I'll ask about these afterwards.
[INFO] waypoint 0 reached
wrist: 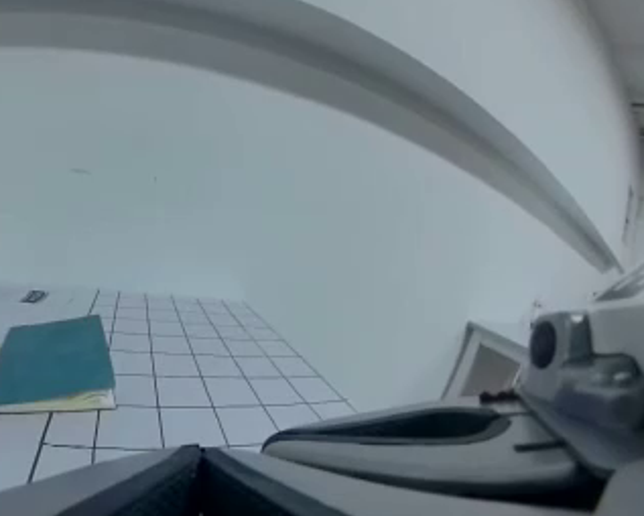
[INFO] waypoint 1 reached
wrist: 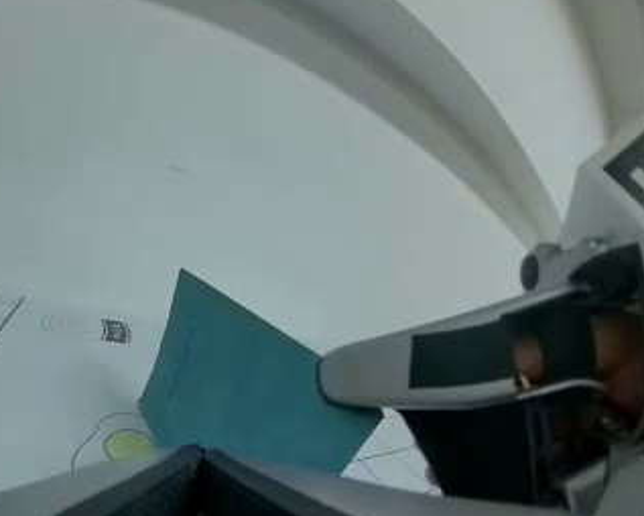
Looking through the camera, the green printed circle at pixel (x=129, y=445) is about 7.5 inches away.
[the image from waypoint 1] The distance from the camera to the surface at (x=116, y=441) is 7.4 inches.
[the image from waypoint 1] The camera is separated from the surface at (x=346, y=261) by 31.3 inches.
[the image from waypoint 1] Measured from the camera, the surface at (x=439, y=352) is 4.5 inches away.
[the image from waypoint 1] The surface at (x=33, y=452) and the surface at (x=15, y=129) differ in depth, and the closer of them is the surface at (x=33, y=452).
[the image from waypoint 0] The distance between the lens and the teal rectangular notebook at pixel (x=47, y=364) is 9.6 inches.
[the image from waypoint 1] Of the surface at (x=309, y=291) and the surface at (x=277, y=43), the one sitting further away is the surface at (x=309, y=291).
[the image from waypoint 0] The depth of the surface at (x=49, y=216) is 19.9 inches.
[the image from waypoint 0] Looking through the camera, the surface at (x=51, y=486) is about 1.6 inches away.
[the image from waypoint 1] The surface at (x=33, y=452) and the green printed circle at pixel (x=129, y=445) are 3.2 inches apart.
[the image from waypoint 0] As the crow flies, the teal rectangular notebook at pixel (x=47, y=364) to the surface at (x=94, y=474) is 12.7 inches.
